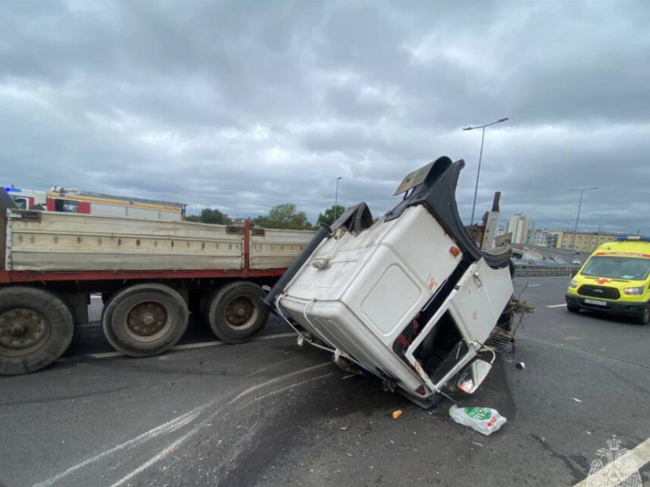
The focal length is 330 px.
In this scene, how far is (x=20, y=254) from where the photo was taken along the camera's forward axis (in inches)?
145

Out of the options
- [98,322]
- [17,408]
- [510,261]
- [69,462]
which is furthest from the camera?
[98,322]

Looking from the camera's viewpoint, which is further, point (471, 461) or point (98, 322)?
point (98, 322)

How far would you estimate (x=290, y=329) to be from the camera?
6.18 m

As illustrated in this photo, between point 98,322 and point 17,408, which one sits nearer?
point 17,408

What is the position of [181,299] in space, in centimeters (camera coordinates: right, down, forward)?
(-208, 81, 467)

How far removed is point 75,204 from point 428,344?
14.9m

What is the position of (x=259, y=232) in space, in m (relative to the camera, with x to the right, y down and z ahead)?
(-1.11, -0.18, 5.46)

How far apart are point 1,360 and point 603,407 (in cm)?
689

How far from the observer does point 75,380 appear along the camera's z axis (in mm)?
3727

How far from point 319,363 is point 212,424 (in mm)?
1831

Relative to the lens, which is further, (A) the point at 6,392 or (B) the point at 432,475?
(A) the point at 6,392

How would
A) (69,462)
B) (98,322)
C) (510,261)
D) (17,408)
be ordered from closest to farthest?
1. (69,462)
2. (17,408)
3. (510,261)
4. (98,322)

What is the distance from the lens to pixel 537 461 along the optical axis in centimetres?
273

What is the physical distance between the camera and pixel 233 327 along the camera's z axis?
5.25 meters

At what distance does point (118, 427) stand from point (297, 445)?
1.63m

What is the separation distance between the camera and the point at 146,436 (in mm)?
2782

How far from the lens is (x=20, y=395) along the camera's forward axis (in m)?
3.36

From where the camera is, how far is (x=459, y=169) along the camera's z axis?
3.65 m

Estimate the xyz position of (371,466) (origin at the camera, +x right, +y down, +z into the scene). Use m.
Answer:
(0.36, 1.72, 2.55)

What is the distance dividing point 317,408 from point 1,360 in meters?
3.76

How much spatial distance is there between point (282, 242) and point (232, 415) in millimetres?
3063

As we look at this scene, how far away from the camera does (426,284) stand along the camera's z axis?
322 cm
